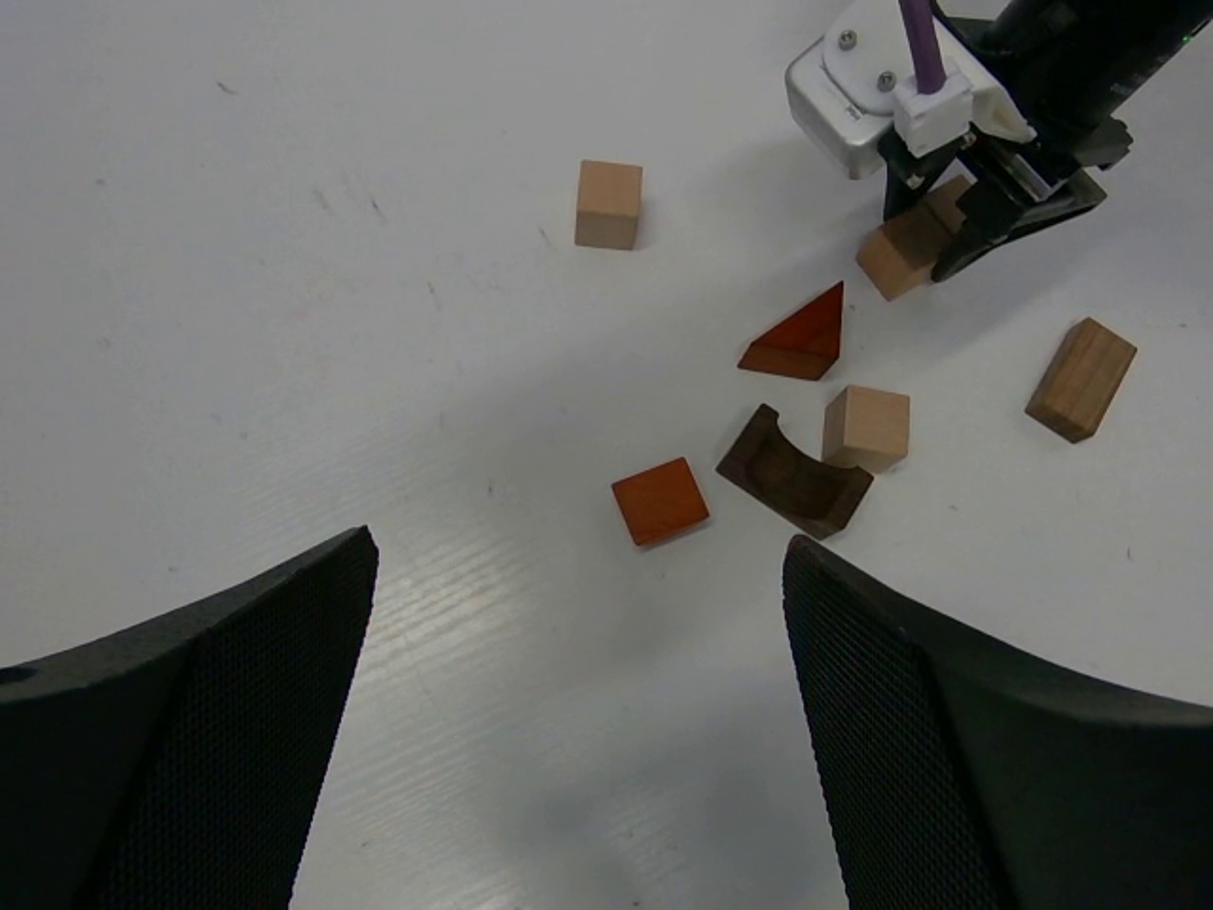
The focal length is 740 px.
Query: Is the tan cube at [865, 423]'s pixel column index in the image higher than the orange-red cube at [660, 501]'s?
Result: yes
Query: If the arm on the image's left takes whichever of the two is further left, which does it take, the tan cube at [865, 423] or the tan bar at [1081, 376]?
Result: the tan cube
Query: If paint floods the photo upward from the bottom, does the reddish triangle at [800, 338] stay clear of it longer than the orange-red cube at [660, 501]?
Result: yes
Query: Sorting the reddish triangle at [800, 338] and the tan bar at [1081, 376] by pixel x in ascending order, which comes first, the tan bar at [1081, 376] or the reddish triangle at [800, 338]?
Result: the reddish triangle
